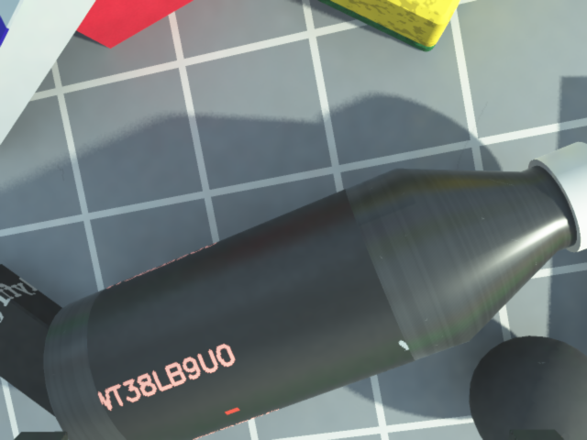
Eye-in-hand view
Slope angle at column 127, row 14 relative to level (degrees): 90
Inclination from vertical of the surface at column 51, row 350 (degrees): 52
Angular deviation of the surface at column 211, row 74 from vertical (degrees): 90
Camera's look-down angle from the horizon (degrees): 82
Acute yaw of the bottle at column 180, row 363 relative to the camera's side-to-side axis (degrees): 23
